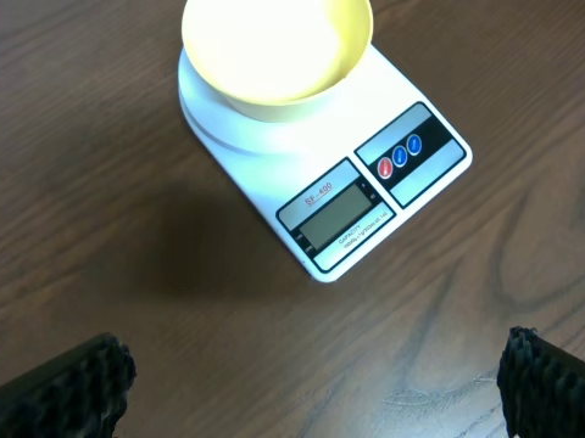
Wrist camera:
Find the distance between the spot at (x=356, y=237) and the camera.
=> Around 0.274 m.
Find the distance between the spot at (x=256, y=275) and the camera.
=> Around 0.287 m.
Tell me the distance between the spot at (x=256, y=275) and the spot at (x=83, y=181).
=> Around 0.156 m.
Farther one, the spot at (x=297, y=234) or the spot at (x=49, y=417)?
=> The spot at (x=297, y=234).
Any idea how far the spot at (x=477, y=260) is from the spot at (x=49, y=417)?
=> Around 0.273 m.
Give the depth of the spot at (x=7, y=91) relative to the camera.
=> Around 0.343 m.
